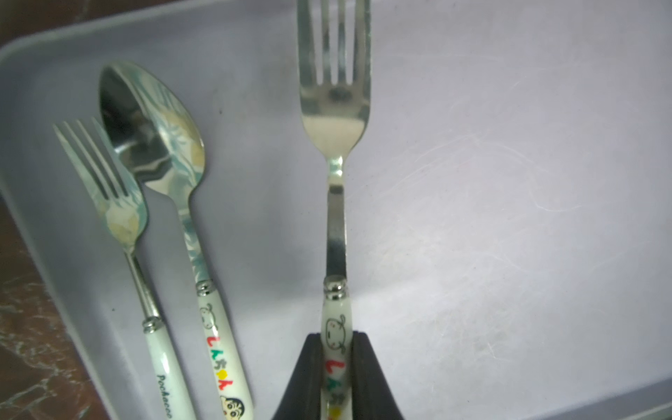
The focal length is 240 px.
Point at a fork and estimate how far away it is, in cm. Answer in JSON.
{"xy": [115, 193], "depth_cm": 11.5}
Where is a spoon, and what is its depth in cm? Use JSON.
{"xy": [150, 126], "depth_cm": 9.7}
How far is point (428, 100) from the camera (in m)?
0.121
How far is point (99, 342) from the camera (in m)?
0.128
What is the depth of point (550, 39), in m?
0.121
